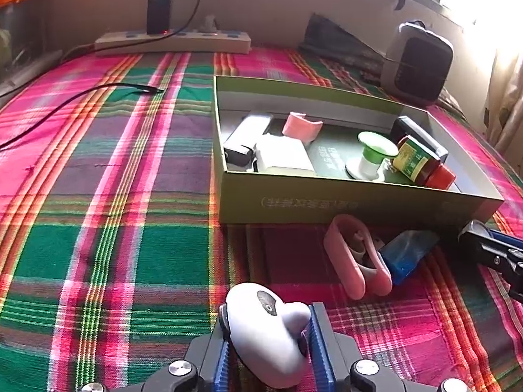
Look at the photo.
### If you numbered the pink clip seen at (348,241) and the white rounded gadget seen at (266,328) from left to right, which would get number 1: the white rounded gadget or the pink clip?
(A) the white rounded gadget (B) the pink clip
A

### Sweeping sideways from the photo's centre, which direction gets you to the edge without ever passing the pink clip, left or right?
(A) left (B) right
A

